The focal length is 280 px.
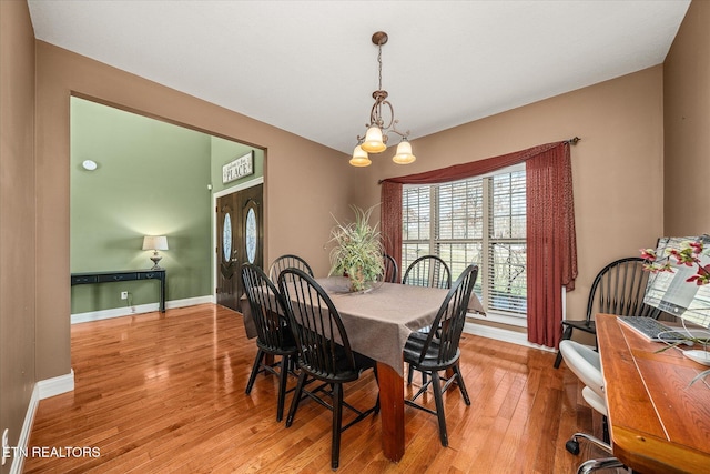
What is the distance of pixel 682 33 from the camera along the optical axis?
6.39ft

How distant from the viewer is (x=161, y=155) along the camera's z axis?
4871mm

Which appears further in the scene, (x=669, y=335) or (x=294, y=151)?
(x=294, y=151)

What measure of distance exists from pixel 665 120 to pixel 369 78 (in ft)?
8.32

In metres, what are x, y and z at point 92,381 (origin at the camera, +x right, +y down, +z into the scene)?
(-2.19, 1.21, 2.33)

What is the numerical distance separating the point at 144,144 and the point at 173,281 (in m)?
2.38

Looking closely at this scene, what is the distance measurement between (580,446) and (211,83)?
3.91 metres

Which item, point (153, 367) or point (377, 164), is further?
point (377, 164)

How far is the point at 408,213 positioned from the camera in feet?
13.6

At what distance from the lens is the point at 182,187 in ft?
16.7

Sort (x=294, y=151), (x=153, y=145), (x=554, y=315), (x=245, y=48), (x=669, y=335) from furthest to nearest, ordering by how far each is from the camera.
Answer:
(x=153, y=145) → (x=294, y=151) → (x=554, y=315) → (x=245, y=48) → (x=669, y=335)

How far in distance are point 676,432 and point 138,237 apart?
5.94 m

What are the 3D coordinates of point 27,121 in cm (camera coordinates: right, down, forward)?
(-213, -75, 181)

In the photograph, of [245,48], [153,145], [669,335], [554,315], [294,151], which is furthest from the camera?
[153,145]

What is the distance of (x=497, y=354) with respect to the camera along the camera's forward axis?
9.37 feet

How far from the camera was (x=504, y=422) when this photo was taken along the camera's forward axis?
1.79m

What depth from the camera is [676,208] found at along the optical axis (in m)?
2.14

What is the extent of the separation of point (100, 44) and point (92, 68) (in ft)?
0.89

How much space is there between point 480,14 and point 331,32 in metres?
1.04

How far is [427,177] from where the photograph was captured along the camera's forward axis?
3793 mm

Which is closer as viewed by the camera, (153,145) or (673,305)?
(673,305)

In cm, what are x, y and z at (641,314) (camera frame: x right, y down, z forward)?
(240, 65, 233)

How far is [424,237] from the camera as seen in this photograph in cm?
397
